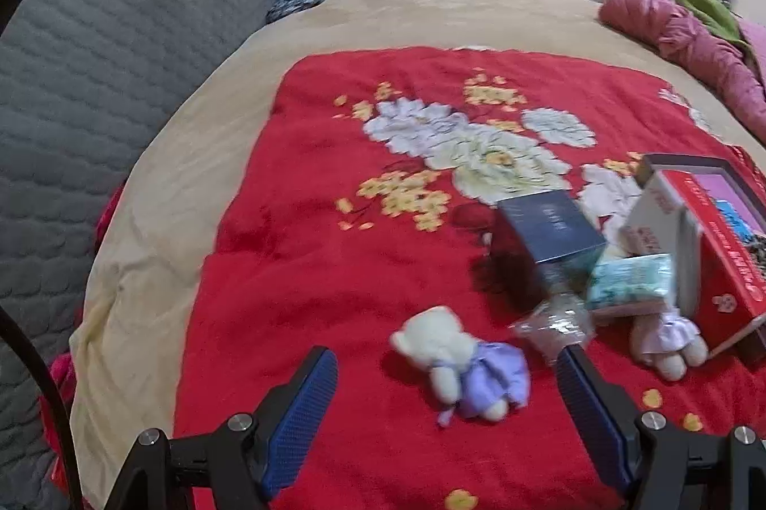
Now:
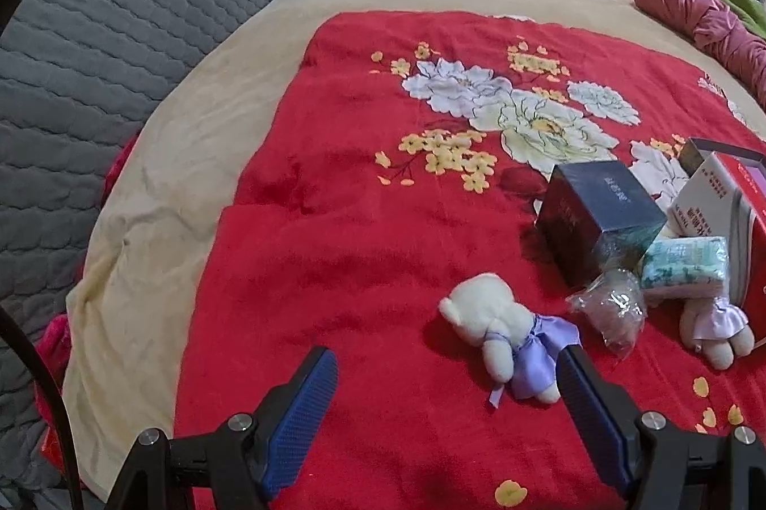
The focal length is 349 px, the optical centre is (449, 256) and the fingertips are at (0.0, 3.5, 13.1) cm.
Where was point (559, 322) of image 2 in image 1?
[502, 348]
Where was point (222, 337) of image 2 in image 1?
[210, 373]
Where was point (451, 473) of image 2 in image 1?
[408, 483]
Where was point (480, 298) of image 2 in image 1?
[426, 332]
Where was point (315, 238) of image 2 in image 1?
[286, 283]
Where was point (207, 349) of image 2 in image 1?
[198, 383]
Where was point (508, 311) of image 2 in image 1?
[454, 341]
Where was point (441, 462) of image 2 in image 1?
[398, 473]
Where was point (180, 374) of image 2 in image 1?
[175, 406]
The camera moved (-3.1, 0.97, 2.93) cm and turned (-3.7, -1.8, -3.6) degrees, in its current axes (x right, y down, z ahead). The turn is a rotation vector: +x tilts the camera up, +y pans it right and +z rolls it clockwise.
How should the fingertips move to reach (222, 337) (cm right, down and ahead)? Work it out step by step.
Match in image 1: (210, 373)
Lens distortion: too large to triangulate
Depth ≈ 20.4 cm
Right of the camera ≈ -16.0 cm
Down from the camera ≈ 5.7 cm
From the fingertips = (right, down, depth) − fingertips = (-16.0, 5.7, 20.4) − (0.0, 3.5, 13.1) = (-16.0, 2.2, 7.3) cm
Between the fingers? no
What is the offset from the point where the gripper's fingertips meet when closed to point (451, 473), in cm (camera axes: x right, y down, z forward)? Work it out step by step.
Match in image 1: (408, 483)
Lens distortion: too large to triangulate
Depth ≈ 17.2 cm
Right of the camera ≈ 0.1 cm
Down from the camera ≈ 12.4 cm
From the fingertips = (right, down, depth) − fingertips = (0.1, 12.4, 17.2) − (0.0, 3.5, 13.1) = (0.1, 8.9, 4.1) cm
Between the fingers? no
